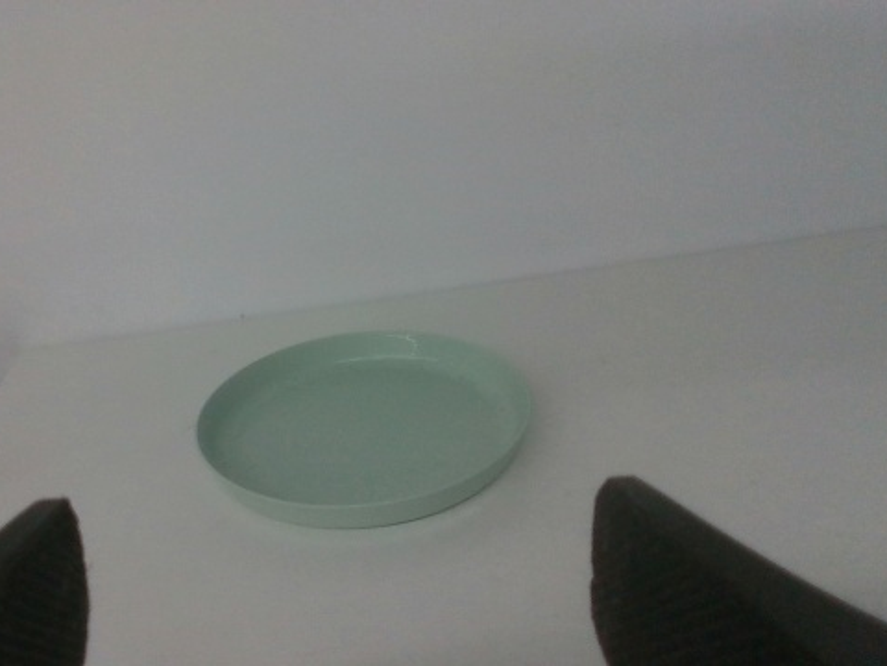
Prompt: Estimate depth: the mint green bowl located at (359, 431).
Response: 18.2 inches

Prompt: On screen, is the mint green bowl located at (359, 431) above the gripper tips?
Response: Yes

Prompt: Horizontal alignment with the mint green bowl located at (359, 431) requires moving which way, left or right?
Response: Right

